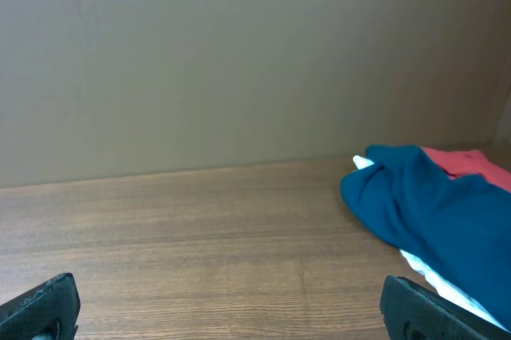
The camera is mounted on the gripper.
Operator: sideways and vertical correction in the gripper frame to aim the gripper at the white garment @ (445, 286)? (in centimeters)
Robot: In the gripper's own frame, pointing the fingers straight at the white garment @ (445, 286) calls for a shift of 20.4 centimeters to the right and 15.8 centimeters down.
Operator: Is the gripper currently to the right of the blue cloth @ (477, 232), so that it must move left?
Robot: no
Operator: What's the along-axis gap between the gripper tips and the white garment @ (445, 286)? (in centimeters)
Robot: 16.4 centimeters more.
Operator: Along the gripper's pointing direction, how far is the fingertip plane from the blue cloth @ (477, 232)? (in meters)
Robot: Roughly 0.194 meters.
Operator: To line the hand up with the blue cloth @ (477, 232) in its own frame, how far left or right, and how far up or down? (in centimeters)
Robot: To line the gripper up with the blue cloth @ (477, 232) in its own frame, it should move 24.2 centimeters to the right and 11.4 centimeters down.
